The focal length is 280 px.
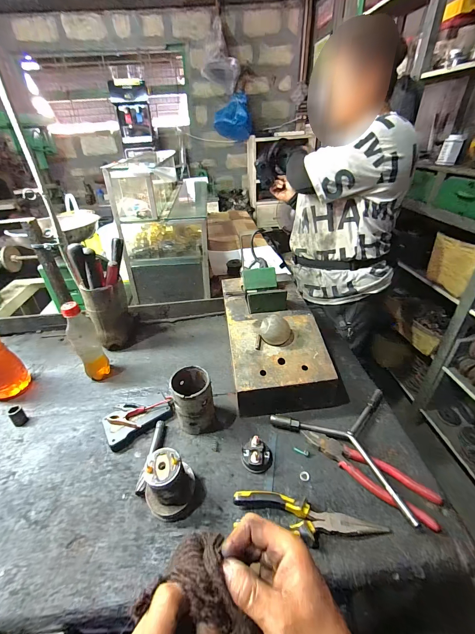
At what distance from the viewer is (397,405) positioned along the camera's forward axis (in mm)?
1618

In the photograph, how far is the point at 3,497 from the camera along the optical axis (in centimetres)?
44.3

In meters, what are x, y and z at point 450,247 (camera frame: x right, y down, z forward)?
(0.842, -0.283, 1.120)

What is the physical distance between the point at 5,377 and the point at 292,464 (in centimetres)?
60.6

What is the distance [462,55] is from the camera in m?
1.074

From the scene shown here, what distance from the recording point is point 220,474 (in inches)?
17.93

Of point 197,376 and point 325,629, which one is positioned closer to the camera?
point 325,629

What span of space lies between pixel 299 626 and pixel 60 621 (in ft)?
0.991

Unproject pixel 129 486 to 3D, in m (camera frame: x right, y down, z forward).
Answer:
(-0.172, 0.266, 0.449)

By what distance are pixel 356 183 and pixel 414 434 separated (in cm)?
137.0

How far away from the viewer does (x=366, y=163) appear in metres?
0.734

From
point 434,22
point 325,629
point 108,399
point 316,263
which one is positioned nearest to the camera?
point 325,629

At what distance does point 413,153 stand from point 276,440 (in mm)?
812

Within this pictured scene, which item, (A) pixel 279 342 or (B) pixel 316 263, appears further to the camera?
(B) pixel 316 263

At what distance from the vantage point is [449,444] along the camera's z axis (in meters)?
1.245

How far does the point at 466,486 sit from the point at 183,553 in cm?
151.2

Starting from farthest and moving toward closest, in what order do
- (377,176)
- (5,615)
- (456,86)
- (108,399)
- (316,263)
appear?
(456,86)
(316,263)
(377,176)
(108,399)
(5,615)

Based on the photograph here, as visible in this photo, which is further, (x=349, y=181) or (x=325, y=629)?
(x=349, y=181)

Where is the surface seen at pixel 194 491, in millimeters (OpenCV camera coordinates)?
(-66, 258, 427)

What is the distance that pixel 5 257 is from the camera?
1.053 meters

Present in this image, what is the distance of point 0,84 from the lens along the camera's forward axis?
0.452 metres

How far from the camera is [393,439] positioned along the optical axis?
49.8 cm

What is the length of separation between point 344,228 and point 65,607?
97.6 centimetres
